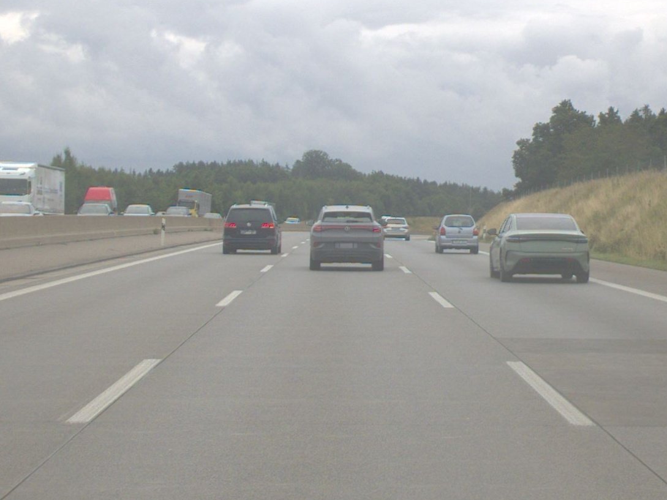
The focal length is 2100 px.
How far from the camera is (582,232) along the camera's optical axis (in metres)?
42.3

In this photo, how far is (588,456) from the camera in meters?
12.8

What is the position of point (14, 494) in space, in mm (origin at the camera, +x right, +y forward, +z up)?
(-1664, 10997, -1266)

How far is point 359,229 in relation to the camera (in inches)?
1948

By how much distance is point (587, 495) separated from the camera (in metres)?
11.2

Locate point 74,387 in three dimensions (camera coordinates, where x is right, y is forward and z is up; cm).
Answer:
(-213, 1728, -112)

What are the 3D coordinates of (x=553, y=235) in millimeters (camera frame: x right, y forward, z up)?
(4449, 42227, 297)

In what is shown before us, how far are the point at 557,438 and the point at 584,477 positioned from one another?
2.02 meters

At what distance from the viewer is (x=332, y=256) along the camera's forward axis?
49.8 metres

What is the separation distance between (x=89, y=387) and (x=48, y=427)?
10.1 ft

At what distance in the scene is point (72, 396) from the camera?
54.3 ft

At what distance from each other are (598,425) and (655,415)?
80 cm

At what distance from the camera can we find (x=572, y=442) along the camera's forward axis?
13.7 m

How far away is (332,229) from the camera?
49797 mm

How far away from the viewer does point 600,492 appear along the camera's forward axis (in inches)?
440
